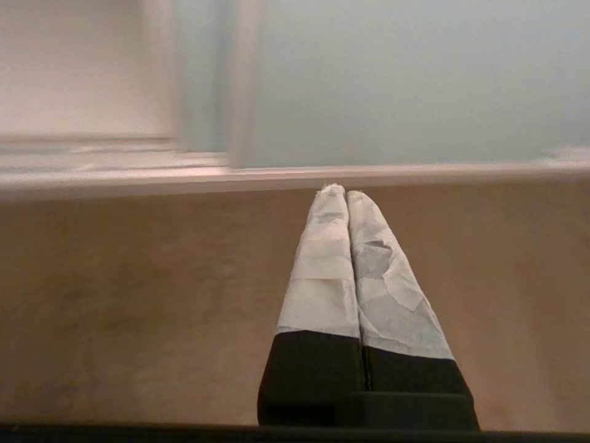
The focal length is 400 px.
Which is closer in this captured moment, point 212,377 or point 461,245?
point 212,377

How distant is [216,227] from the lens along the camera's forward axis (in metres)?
0.90

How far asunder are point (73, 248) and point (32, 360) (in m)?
0.22

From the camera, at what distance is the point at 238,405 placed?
0.76 metres

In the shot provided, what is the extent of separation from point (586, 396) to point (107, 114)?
1255 millimetres

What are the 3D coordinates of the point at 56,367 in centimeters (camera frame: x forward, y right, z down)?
(73.9, -44.3, 27.1)

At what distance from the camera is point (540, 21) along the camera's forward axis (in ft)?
1.70

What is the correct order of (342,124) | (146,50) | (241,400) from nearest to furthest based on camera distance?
(342,124)
(241,400)
(146,50)

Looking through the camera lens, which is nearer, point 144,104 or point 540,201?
point 144,104

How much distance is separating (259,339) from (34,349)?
41.9 cm

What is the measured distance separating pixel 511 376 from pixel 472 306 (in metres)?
0.17

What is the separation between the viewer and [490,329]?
0.95 metres

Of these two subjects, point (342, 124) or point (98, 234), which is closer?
point (342, 124)

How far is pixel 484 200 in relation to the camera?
1.11 meters

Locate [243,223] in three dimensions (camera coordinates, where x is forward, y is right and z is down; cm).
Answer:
(92.0, -11.9, 0.5)

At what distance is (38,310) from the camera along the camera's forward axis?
771mm

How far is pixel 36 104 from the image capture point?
33.39 inches

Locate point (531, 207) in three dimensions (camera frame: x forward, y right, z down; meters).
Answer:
(1.128, 0.690, -0.040)

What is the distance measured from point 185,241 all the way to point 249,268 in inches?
6.00

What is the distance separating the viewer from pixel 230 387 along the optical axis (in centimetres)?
77.6

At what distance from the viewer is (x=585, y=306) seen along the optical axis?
3.283ft

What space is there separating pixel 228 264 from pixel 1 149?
0.51 metres

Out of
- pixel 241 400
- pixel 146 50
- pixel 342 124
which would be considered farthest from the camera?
pixel 146 50
